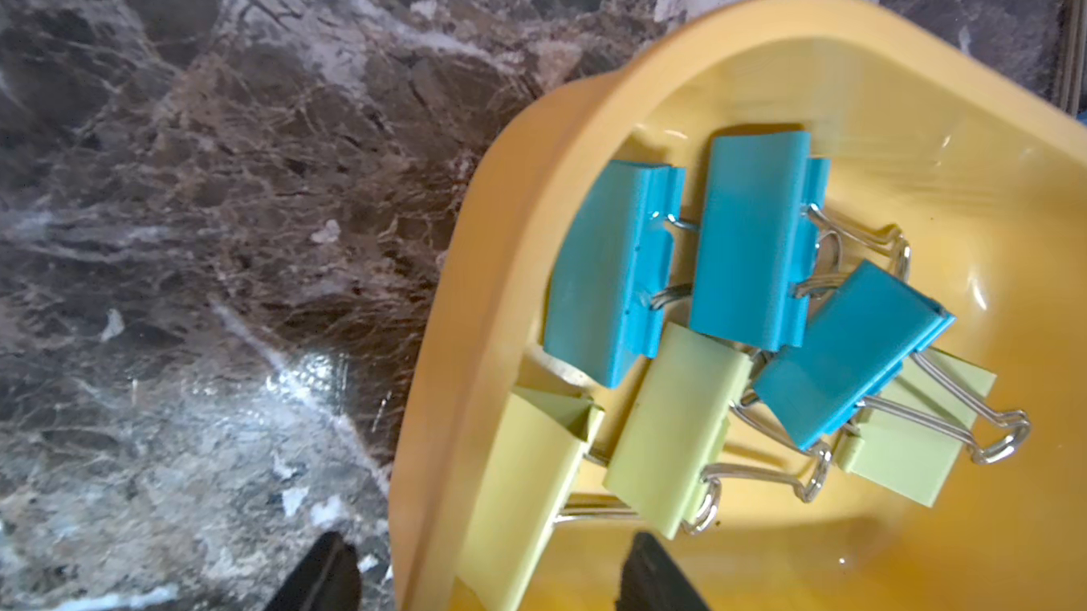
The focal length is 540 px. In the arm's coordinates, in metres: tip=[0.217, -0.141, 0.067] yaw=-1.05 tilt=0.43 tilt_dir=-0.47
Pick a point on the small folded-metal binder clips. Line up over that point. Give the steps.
Small folded-metal binder clips: pixel (746, 241)
Going straight down, the gripper lands at: (417, 404)
Error right in the image ≈ 0.079 m
Error up in the image ≈ 0.043 m
Image right, in the arm's axes = (cos(yaw), sin(yaw)) = (cos(-1.05), sin(-1.05)) = (0.498, -0.867)
Image up, in the arm's axes = (-sin(yaw), cos(yaw)) = (0.867, 0.498)
Move = error right * image right + error up * image up = 0.079 * (0.498, -0.867) + 0.043 * (0.867, 0.498) = (0.077, -0.047) m
Target = tip + move = (0.217, -0.141) + (0.077, -0.047) = (0.294, -0.188) m
Distance to move = sqrt(0.077^2 + (-0.047)^2) = 0.090 m
Lined up to begin with (within 0.02 m)? 0.090 >= 0.02, so no
